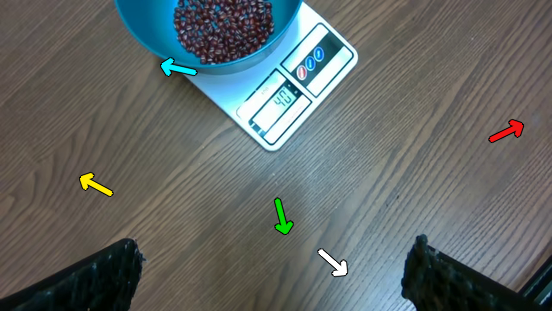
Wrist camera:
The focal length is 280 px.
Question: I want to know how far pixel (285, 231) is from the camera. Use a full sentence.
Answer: In this image, the depth of pixel (285, 231) is roughly 31.8 cm.

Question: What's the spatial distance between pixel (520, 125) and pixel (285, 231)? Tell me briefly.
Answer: The distance separating pixel (520, 125) and pixel (285, 231) is roughly 30.2 cm.

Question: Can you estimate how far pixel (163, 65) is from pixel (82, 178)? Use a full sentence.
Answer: Measured point to point, pixel (82, 178) and pixel (163, 65) are 16.4 cm apart.

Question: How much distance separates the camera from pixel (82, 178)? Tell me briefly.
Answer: The picture puts pixel (82, 178) at a depth of 32.5 cm.

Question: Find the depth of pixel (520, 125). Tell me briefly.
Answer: From the lens, pixel (520, 125) is about 32.5 cm away.

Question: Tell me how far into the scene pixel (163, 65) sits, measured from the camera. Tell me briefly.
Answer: Looking through the camera, pixel (163, 65) is about 33.5 cm away.

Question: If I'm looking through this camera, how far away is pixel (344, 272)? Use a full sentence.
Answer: Seen from the camera, pixel (344, 272) lies at a depth of 31.4 cm.

